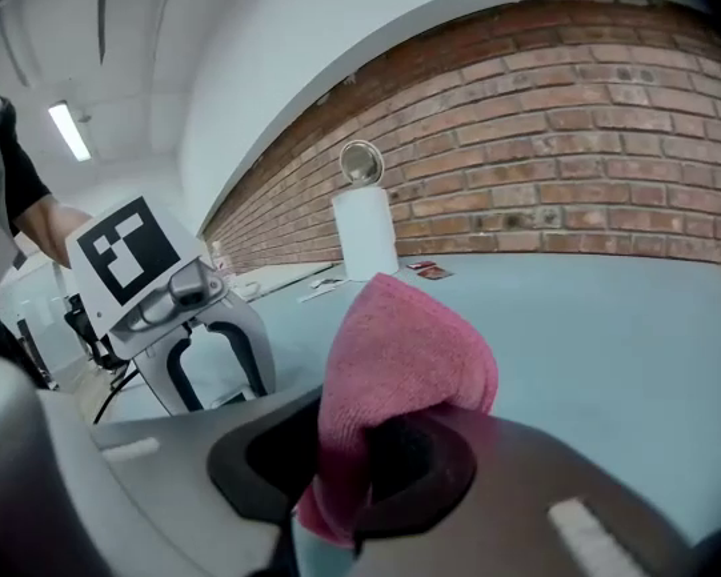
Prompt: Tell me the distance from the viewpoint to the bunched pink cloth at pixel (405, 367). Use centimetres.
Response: 7.5 centimetres

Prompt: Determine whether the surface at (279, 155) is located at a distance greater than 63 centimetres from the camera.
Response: yes

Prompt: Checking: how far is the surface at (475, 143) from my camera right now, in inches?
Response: 16.5 inches

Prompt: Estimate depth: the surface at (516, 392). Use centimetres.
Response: 13.0 centimetres

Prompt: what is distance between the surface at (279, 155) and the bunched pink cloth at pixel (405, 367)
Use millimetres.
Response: 1217 millimetres

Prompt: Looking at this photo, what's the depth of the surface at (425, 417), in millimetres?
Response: 63 millimetres

